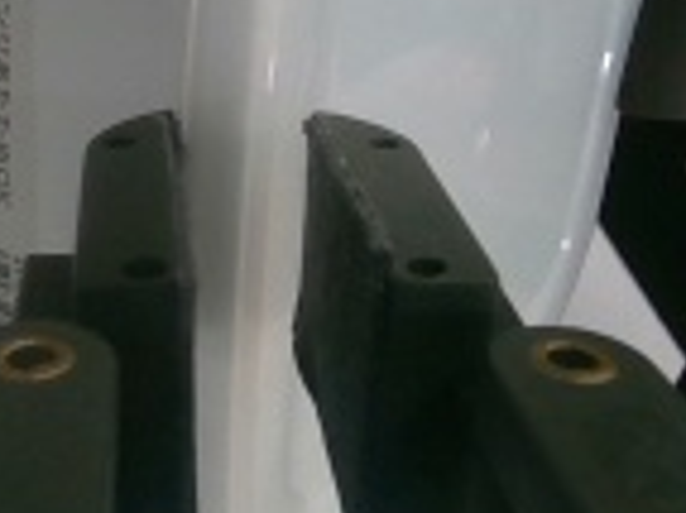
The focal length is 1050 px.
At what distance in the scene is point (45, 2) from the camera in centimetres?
14.1

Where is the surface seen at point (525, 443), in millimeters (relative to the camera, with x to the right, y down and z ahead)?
(12, 12, 72)

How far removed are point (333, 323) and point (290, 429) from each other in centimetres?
4.5

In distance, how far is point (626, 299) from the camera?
564mm

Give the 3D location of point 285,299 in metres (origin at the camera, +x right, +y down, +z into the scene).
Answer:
(-0.007, 0.005, 0.128)

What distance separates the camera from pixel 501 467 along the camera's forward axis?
76mm

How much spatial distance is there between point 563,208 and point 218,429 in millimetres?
106

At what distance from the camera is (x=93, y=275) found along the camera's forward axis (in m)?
0.08

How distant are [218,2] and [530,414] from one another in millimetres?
60

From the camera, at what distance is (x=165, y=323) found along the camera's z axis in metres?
0.08

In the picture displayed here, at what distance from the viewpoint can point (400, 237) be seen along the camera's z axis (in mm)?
89

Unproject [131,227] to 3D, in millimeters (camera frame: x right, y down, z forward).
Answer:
(-18, -2, 88)

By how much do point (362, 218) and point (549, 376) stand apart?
2.3 cm

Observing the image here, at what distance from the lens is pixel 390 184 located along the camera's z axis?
0.323 ft

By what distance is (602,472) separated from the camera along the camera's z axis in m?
0.07

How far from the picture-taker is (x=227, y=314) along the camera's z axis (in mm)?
122
